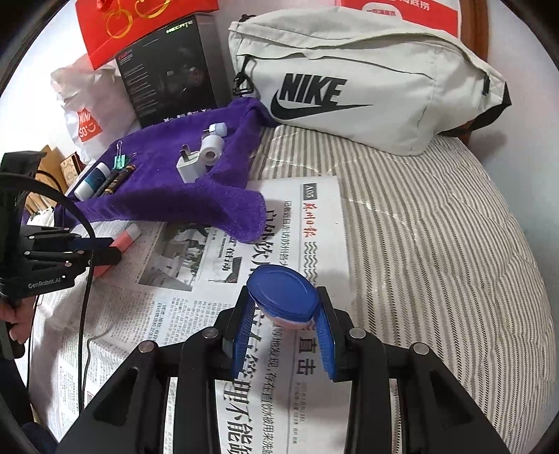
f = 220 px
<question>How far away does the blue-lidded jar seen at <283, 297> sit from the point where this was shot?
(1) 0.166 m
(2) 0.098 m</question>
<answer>2</answer>
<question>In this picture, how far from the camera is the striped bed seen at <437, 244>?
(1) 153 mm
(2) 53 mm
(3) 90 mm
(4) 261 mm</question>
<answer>1</answer>
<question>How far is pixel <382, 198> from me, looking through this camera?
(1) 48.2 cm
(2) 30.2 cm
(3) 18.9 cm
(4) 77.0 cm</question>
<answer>3</answer>
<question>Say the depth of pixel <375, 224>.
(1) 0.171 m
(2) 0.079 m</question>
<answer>1</answer>
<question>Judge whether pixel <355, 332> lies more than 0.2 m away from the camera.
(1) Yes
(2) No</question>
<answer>2</answer>
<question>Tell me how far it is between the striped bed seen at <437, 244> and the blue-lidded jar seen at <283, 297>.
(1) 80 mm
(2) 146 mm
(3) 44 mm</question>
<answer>2</answer>
